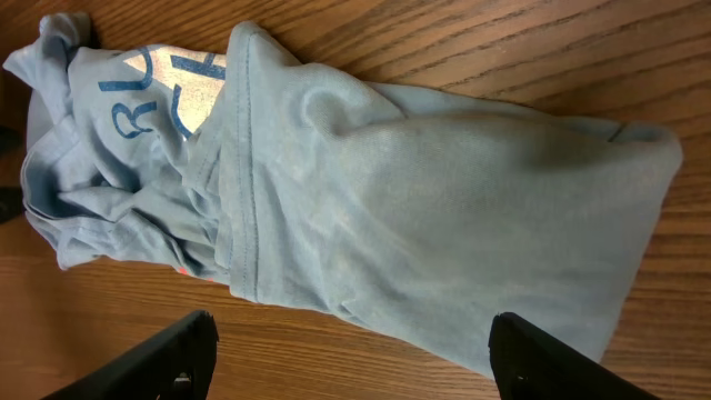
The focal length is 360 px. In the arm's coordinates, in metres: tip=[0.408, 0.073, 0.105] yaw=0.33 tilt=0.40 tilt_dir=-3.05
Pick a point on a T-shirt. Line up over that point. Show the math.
T-shirt: at (413, 210)
Going straight down, the gripper lands at: (426, 210)
Error right in the picture ≈ -0.005 m
Error up in the picture ≈ 0.000 m
Picture right, in the arm's axes = (cos(yaw), sin(yaw)) = (cos(0.33), sin(0.33)) = (0.946, 0.324)
Picture up, in the arm's axes = (-sin(yaw), cos(yaw)) = (-0.324, 0.946)
Move = error right · picture right + error up · picture up = -0.005 · (0.946, 0.324) + 0.000 · (-0.324, 0.946) = (-0.005, -0.002) m
Target = tip + move = (0.408, 0.073) + (-0.005, -0.002) = (0.403, 0.071) m
Length of the move = √((-0.005)² + (-0.002)²) = 0.005 m
Lined up already (within 0.02 m)? 0.005 < 0.02, so yes
